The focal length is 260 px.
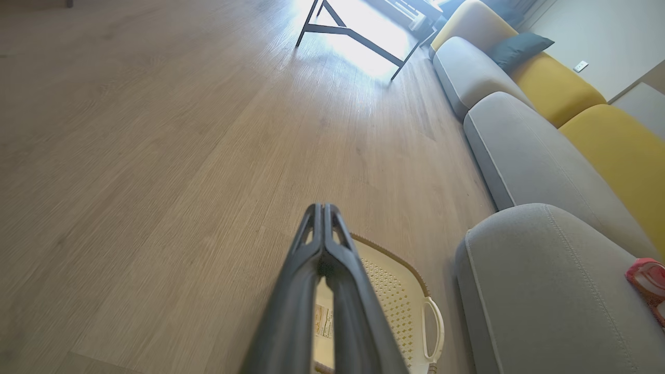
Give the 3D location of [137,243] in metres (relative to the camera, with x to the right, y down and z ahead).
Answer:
(-0.355, 0.120, 0.461)

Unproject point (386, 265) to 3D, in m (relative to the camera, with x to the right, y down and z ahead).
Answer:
(0.119, 0.182, 0.532)

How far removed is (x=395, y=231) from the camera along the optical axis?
798 mm

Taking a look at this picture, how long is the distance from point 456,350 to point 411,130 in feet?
3.229

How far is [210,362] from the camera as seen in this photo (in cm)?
40.2

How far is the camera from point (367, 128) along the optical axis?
3.686 ft

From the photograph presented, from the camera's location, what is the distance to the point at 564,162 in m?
1.015

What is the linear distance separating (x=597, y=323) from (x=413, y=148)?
899 millimetres

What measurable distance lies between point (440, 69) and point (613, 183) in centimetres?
150.7

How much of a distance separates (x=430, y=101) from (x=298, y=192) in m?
1.461

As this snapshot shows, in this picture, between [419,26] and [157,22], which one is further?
[419,26]

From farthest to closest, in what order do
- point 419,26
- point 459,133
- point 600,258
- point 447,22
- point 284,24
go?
point 419,26
point 447,22
point 459,133
point 284,24
point 600,258

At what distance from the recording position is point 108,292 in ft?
1.303

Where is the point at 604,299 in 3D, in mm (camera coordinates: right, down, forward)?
(502, 220, 432)

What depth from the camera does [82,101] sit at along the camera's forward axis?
1.919ft

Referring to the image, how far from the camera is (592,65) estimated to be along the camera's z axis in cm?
185.9

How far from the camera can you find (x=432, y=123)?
153.1 centimetres

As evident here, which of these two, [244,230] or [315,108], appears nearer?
[244,230]

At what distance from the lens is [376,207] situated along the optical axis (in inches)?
32.70

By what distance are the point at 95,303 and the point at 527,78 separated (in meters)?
2.730

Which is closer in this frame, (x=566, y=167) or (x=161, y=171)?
(x=161, y=171)

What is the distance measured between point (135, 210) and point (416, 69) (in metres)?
2.180

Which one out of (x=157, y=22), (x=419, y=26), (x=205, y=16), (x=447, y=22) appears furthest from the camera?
(x=419, y=26)
